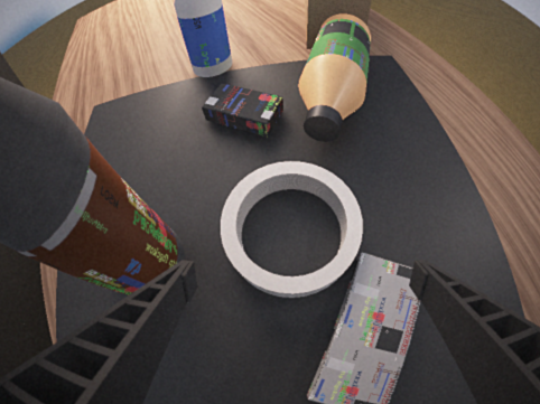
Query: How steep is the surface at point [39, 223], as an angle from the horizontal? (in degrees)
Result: 90
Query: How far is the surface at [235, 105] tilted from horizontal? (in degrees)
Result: 0
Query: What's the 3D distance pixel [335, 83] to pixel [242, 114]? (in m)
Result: 0.087
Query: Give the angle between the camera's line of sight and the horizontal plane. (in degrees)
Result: 63
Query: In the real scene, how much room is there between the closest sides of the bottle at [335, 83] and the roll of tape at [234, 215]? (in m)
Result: 0.030
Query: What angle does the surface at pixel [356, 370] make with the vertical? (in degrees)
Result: 90
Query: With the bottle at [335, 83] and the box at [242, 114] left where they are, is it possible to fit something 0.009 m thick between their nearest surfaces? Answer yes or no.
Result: yes
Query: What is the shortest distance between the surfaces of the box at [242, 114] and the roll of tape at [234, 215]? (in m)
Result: 0.046
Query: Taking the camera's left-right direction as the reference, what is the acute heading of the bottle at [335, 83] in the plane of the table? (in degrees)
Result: 73
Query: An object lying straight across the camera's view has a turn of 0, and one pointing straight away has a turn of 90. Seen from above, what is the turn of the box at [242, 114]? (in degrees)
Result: 23
